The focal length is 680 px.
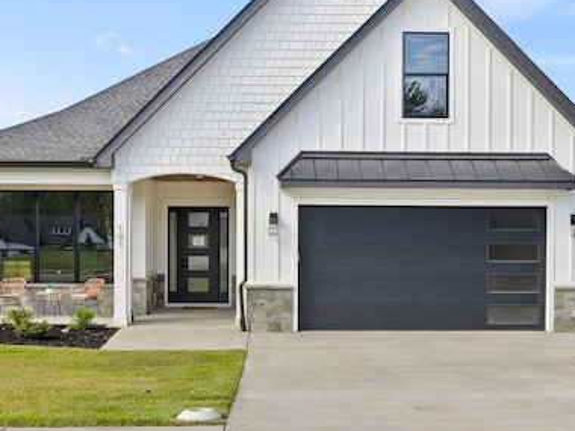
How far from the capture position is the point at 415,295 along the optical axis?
13.3 metres

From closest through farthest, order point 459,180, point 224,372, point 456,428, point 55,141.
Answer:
point 456,428 < point 224,372 < point 459,180 < point 55,141

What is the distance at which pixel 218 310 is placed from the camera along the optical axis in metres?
16.3

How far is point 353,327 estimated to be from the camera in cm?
1324

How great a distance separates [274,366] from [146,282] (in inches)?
244

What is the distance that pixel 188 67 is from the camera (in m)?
13.5

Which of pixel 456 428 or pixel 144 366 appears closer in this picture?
pixel 456 428

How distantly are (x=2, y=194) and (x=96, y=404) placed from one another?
9648mm

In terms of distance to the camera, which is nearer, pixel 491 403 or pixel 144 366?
pixel 491 403

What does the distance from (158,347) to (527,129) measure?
315 inches

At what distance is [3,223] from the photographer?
15.5 meters

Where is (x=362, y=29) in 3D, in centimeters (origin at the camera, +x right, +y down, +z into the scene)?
(140, -350, 1271)

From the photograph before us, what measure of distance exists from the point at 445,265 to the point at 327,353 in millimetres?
3552

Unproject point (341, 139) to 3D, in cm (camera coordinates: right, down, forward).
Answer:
(103, -145, 1303)

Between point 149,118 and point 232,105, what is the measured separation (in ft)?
5.70

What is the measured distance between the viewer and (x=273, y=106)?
46.5ft

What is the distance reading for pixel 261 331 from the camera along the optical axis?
12986 millimetres

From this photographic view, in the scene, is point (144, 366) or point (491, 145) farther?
point (491, 145)

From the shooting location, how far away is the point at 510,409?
7561 millimetres

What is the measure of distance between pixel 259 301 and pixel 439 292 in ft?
11.4

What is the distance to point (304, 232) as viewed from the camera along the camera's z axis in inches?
517

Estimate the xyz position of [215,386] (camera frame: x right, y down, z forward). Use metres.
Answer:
(-0.87, 2.07, 8.29)

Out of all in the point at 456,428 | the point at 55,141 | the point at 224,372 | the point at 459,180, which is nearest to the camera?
the point at 456,428
